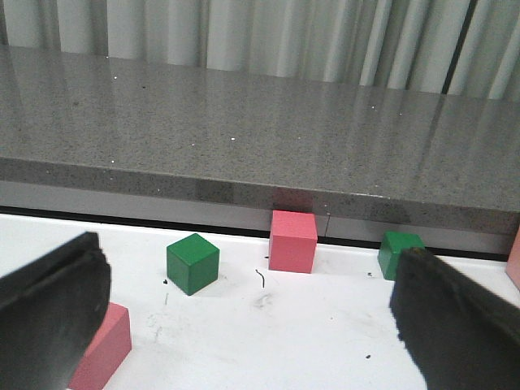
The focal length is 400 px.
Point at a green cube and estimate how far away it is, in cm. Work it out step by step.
Position in the image: (192, 257)
Edges: (168, 277), (216, 247)
Apparent size = √((216 − 168)² + (277 − 247)²) = 57 px
Physical size ≈ 7.3 cm
Depth = focal length × physical size / apparent size = 400 × 7.3 / 57 = 51.2 cm
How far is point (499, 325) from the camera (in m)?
0.067
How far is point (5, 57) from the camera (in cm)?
101.0
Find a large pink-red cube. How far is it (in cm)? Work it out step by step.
Position in the image: (293, 239)
Edges: (290, 270), (295, 212)
Apparent size = √((295 − 290)² + (270 − 212)²) = 58 px
Physical size ≈ 8.0 cm
Depth = focal length × physical size / apparent size = 400 × 8.0 / 58 = 55.2 cm
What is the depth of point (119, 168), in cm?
56.4
